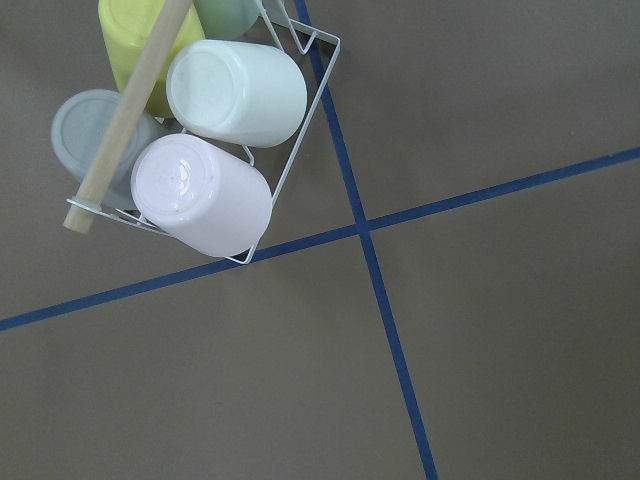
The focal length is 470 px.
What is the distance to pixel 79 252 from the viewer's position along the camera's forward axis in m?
0.438

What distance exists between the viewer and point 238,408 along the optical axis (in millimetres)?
419

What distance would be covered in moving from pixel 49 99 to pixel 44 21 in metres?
0.081

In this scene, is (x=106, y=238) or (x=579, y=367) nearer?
(x=579, y=367)

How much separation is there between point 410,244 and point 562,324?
15.0cm

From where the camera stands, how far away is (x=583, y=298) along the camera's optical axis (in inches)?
16.20

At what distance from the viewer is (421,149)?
0.430 m

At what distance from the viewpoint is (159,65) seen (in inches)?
10.78

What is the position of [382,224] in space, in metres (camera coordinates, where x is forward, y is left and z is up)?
(0.426, -0.057, 0.017)

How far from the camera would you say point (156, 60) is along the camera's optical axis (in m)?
0.271

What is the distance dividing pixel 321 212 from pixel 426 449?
0.230 meters

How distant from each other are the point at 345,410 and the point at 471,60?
1.120 ft

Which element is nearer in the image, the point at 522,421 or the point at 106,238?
the point at 522,421

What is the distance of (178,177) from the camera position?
27.1cm

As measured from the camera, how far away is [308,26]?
437 mm

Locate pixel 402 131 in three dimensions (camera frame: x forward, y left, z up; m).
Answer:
(0.432, -0.076, 0.103)

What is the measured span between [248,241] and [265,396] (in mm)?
164

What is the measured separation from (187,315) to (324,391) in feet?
0.468

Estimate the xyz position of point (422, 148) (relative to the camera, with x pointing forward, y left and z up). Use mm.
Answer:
(430, -94, 87)

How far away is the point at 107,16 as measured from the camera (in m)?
0.292
